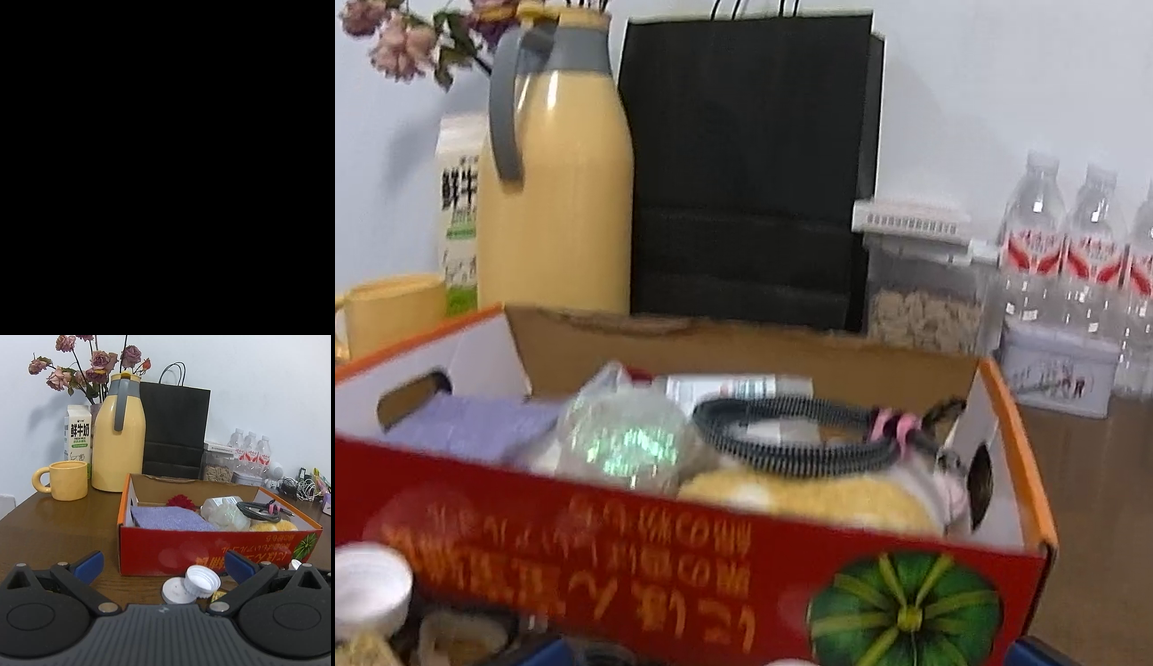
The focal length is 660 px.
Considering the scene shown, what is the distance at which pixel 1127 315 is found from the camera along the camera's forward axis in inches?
22.36

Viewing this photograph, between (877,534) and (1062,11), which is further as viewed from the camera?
(1062,11)

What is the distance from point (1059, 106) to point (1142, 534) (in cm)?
46.0

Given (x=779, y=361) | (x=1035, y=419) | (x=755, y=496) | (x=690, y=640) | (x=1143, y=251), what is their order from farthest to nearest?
1. (x=1143, y=251)
2. (x=1035, y=419)
3. (x=779, y=361)
4. (x=755, y=496)
5. (x=690, y=640)

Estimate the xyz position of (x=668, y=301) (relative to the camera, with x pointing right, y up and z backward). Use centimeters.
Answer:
(-7.3, 3.2, -64.7)

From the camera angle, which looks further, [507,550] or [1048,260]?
[1048,260]

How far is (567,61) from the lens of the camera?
1.679 ft

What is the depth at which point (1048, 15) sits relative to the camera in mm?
580

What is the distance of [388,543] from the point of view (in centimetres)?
22.7

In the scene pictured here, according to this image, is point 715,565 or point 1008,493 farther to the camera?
point 1008,493

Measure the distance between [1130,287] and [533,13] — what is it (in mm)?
583

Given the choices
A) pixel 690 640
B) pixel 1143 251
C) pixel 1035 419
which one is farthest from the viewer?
pixel 1143 251

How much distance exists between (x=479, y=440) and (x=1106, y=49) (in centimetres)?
66.2

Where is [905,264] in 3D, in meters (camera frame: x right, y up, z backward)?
(0.136, 0.061, -0.557)

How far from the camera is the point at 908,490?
0.236 meters

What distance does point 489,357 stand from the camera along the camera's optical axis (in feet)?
1.388

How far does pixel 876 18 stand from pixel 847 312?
0.328 metres

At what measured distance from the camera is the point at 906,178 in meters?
0.666

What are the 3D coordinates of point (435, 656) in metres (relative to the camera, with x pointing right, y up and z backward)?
(-0.111, -0.106, -0.191)

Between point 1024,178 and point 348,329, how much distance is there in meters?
0.644

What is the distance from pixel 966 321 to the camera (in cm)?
54.8

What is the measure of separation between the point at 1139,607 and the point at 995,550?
0.152 m

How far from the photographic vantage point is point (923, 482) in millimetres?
248
